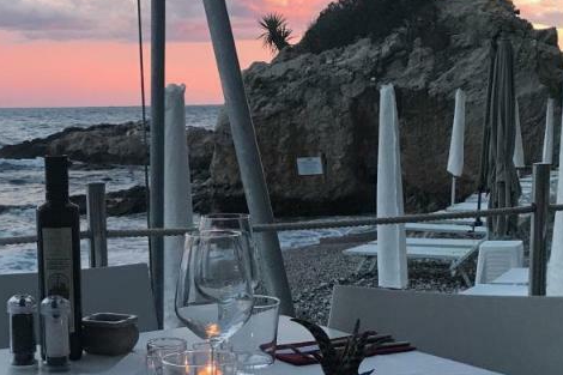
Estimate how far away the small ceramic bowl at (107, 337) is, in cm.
162.1
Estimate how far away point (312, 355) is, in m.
1.607
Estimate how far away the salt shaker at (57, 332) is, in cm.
155.3
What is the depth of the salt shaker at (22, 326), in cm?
158.5
